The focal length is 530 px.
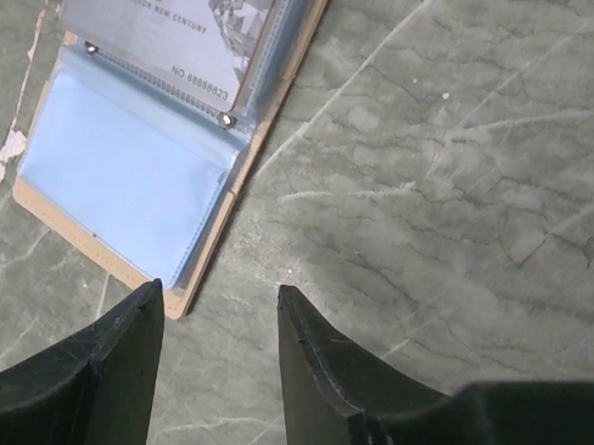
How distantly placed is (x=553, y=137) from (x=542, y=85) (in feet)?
0.048

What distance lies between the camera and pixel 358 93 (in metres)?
0.173

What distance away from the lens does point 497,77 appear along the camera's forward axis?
0.518 feet

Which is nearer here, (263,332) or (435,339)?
(435,339)

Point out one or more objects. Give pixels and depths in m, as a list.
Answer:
- silver VIP card (188,12): 0.176 m
- card holder (132,182): 0.199 m

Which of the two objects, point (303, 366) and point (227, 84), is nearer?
point (303, 366)

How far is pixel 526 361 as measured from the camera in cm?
16.3

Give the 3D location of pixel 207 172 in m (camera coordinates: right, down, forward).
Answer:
(-0.033, -0.018, 0.189)

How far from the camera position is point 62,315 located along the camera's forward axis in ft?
0.774

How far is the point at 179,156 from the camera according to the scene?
0.630 ft

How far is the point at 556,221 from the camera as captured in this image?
0.156 meters

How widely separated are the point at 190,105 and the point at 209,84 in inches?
0.75

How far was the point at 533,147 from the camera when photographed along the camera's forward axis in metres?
0.156

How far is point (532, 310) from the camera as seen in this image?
16.1cm

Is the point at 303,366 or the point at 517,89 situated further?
the point at 517,89

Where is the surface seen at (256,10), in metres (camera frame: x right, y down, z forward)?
(-0.013, -0.067, 0.166)

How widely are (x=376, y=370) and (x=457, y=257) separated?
89 millimetres

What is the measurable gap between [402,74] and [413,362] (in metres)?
0.092
